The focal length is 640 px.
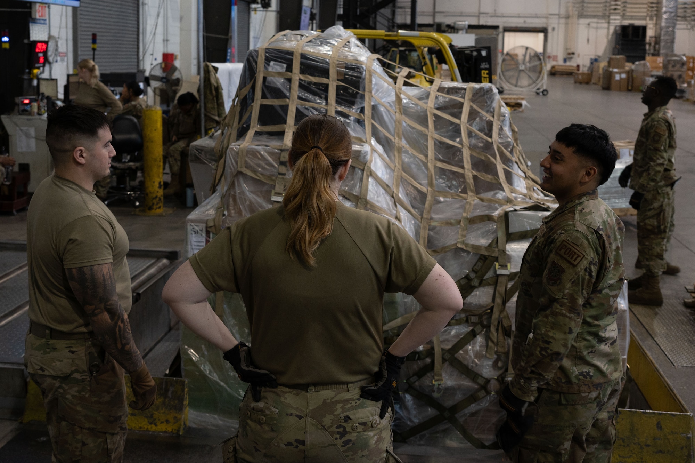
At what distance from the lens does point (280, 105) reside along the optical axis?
166 inches

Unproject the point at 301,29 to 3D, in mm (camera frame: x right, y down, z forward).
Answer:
(-1256, -5477, 17312)

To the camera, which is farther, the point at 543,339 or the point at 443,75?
the point at 443,75

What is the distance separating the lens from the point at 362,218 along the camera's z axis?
1864mm

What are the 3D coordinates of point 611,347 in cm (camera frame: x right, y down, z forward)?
(100, 44, 242)

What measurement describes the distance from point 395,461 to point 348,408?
0.27 m

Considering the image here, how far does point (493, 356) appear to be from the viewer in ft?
11.7

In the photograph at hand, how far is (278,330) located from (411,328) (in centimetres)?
43

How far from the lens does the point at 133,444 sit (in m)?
3.69

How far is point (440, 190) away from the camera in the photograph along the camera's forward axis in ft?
14.3

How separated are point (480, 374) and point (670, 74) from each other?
27802 mm

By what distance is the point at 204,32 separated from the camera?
1270cm

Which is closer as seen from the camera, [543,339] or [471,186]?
[543,339]

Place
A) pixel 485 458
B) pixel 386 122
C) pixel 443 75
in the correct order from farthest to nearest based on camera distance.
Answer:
pixel 443 75
pixel 386 122
pixel 485 458

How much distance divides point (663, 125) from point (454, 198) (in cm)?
267

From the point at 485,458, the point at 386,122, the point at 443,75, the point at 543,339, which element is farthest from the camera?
the point at 443,75

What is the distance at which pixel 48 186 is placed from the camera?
94.4 inches

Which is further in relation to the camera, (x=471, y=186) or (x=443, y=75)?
(x=443, y=75)

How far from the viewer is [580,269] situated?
2221 millimetres

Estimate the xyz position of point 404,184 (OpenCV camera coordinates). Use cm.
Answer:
(39, -33, 441)

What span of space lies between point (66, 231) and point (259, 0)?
64.6 feet

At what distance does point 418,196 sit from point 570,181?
2.04m

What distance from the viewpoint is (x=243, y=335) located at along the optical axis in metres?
3.67
